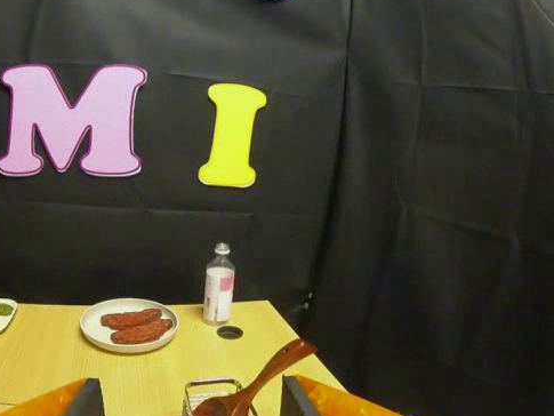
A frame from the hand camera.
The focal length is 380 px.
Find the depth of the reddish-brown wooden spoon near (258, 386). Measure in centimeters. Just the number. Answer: 36.2
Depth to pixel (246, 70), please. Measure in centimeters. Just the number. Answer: 96.0
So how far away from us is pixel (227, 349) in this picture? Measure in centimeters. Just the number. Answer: 64.5
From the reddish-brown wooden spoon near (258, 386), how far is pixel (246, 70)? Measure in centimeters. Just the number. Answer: 89.3
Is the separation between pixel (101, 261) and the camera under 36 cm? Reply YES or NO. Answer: NO
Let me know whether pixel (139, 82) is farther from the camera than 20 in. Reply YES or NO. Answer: YES
